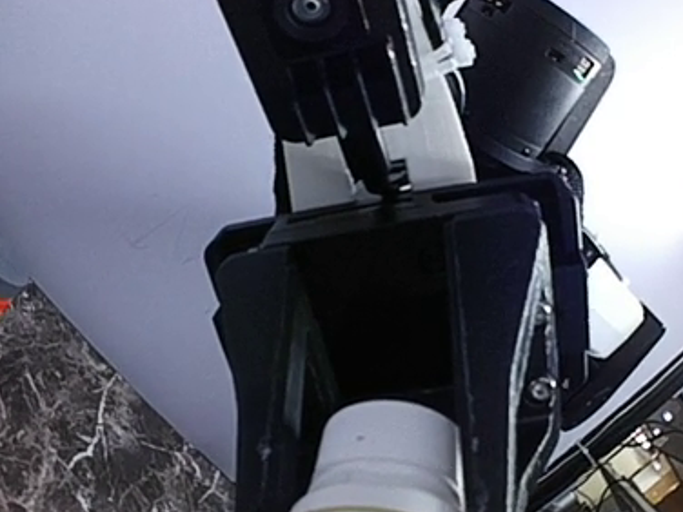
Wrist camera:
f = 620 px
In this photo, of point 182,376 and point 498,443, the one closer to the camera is point 498,443.
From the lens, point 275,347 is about 12.5 centimeters away.
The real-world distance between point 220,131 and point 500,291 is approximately 62.9 centimeters.
